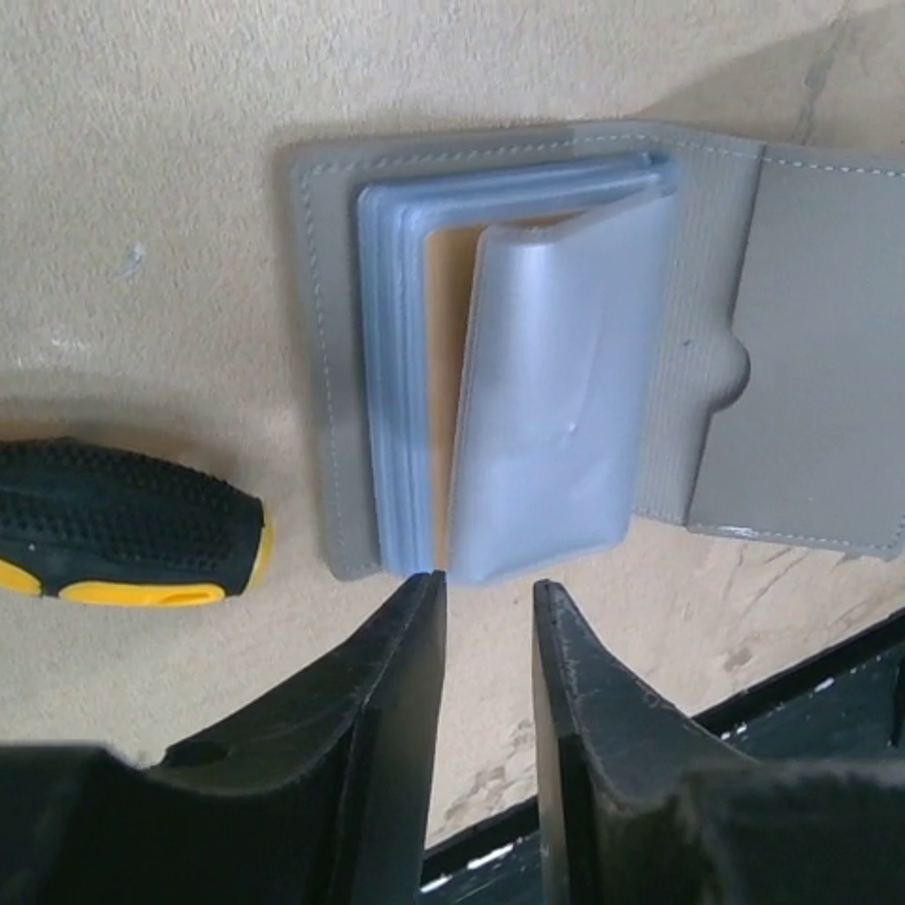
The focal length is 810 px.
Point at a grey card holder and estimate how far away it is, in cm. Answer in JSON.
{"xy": [849, 255], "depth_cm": 17.3}
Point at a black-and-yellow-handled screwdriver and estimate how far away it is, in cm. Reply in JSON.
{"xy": [70, 519], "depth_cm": 13.9}
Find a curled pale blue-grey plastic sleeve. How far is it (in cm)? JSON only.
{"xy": [566, 319], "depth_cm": 16.2}
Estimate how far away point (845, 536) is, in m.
0.209
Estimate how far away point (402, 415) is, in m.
0.175
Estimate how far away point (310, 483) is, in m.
0.188
